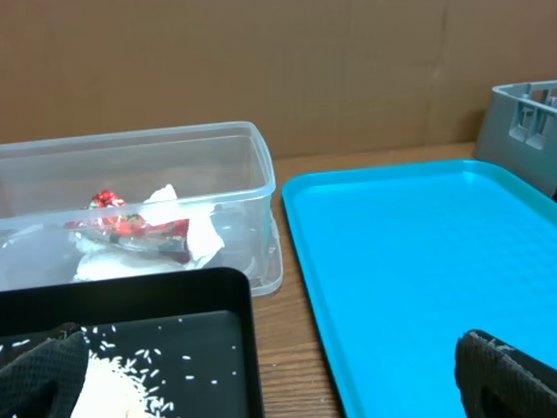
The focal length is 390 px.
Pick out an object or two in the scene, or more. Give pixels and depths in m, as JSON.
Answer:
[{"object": "table", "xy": [299, 338], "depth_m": 0.309}]

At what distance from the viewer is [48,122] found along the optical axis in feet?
1.84

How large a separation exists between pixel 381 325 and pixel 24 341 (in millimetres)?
292

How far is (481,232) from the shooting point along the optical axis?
42.1cm

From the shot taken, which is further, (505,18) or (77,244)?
(505,18)

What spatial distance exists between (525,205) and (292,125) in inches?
13.19

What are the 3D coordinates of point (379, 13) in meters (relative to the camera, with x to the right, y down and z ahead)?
(0.141, -0.273, 0.539)

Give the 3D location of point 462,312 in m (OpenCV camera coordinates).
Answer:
(0.154, 0.086, 0.323)

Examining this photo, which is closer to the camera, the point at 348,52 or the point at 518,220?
the point at 518,220

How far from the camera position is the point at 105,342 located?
0.31 metres

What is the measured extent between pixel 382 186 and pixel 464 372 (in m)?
0.45

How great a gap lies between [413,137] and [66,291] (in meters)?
0.55

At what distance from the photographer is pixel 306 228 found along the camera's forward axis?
0.44 metres

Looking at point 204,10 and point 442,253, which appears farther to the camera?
point 204,10

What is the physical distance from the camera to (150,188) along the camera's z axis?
479 mm

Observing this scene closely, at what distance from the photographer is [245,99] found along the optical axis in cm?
57.8

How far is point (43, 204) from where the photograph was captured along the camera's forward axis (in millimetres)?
458

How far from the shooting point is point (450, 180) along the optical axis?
0.53m
